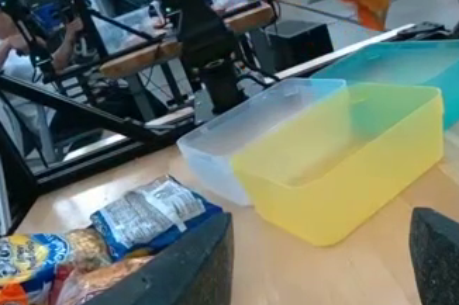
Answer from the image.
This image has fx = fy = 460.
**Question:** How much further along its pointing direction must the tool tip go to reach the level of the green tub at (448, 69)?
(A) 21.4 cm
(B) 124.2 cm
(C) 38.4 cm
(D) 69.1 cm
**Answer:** C

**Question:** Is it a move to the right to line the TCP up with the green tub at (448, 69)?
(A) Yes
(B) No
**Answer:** A

